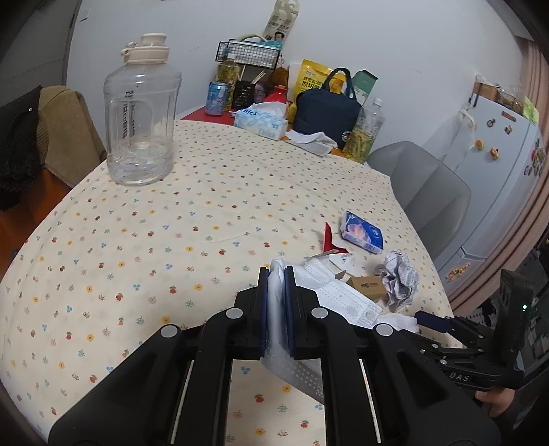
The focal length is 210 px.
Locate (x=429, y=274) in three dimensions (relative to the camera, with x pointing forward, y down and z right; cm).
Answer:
(30.7, 10.2, 29.0)

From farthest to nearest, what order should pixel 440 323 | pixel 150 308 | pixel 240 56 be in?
pixel 240 56, pixel 440 323, pixel 150 308

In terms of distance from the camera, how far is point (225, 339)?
0.063 m

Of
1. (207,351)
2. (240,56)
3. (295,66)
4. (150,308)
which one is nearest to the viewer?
(207,351)

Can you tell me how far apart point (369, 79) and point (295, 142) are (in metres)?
0.582

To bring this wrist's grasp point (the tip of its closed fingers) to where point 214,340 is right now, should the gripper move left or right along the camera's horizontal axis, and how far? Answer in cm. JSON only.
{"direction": "left", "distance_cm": 2.0}

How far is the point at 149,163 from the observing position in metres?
0.270

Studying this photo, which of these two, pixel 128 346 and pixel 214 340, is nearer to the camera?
pixel 214 340

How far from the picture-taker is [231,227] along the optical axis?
26.5cm

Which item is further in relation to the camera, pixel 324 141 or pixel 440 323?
pixel 324 141

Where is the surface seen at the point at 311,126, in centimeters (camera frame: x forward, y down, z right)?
(65.7, -31.4, 12.6)

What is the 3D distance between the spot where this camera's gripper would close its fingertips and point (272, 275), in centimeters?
1.1

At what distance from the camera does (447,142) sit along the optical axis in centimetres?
90.9

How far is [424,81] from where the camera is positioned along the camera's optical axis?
0.737 m

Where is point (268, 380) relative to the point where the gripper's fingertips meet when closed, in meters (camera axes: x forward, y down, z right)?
(0.009, 0.100, -0.005)

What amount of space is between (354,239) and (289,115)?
63.5 centimetres

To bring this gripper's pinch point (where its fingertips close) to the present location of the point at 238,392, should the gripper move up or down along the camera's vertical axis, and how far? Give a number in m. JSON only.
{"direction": "down", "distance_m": 0.104}

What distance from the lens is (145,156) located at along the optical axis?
0.854 ft

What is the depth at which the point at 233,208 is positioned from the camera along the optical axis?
29.4cm

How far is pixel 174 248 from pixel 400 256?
0.898 ft

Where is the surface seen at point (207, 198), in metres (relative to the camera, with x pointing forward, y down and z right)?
(0.295, -0.031, -0.096)

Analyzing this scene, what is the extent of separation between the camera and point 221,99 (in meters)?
0.598

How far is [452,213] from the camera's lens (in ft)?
1.715

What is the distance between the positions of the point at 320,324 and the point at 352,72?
109.9 centimetres

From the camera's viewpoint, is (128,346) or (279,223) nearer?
(128,346)

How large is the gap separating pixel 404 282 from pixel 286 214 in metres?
0.194

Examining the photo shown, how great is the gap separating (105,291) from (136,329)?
53 millimetres
